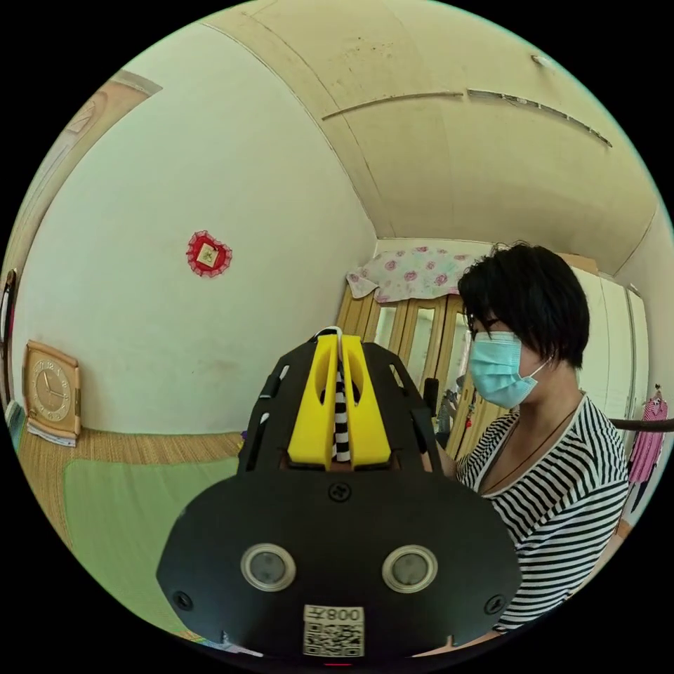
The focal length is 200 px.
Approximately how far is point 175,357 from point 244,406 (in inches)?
28.73

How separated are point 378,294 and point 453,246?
144.7cm

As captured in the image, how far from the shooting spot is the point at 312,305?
2.019 m

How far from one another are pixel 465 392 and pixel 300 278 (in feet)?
6.473

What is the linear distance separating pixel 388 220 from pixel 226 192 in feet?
7.551

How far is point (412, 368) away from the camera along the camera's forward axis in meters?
2.020

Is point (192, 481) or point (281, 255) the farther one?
point (281, 255)

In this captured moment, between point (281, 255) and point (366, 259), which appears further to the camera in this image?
point (366, 259)

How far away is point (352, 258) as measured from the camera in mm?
2494

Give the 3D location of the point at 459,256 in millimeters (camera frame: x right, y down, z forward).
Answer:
(1351, -977, 1854)

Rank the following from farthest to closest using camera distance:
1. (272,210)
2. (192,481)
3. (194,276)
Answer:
(272,210), (194,276), (192,481)

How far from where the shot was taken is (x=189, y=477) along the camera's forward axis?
688 mm

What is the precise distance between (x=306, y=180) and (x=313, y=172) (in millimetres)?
161

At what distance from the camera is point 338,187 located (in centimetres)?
187.7

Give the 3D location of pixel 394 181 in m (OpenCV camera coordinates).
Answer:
(0.630, -1.866, 1.766)

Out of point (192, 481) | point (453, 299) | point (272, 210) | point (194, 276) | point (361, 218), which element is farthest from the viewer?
point (361, 218)

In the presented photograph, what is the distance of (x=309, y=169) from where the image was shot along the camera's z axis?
4.753 feet

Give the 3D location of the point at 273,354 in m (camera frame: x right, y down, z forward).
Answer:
(-0.582, 0.100, 1.675)

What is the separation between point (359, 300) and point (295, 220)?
1171mm

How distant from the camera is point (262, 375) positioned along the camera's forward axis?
1603 millimetres

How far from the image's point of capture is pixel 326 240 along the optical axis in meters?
1.961

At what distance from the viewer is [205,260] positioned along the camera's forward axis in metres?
1.000
